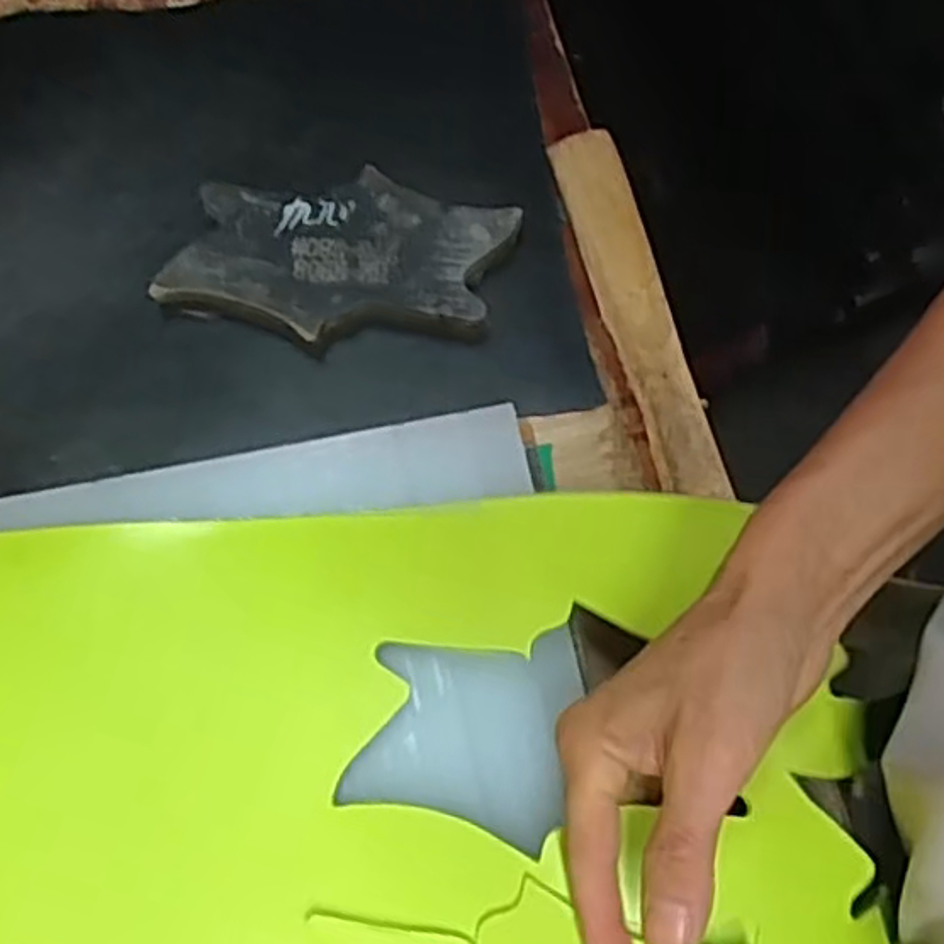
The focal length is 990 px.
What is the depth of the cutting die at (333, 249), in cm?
52.2
